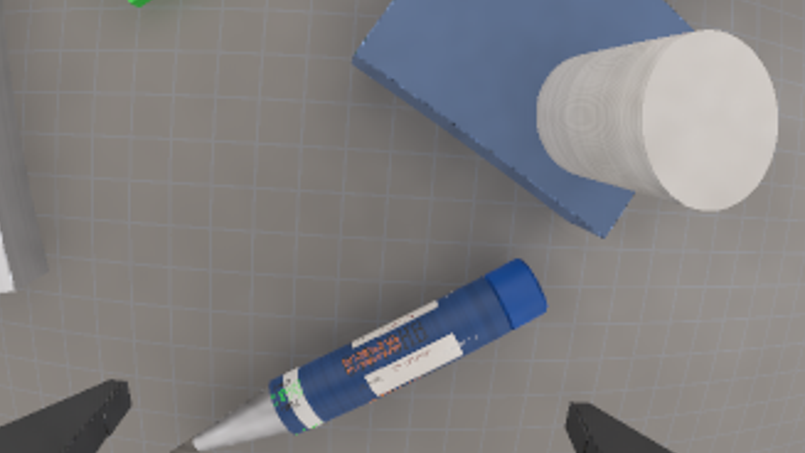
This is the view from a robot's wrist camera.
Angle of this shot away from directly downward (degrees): 13 degrees
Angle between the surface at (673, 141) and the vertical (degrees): 90 degrees
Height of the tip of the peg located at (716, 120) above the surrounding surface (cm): 5.1 centimetres
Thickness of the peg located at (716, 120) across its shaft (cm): 3.1 centimetres
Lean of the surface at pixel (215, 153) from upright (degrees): 90 degrees
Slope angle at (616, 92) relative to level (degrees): 90 degrees
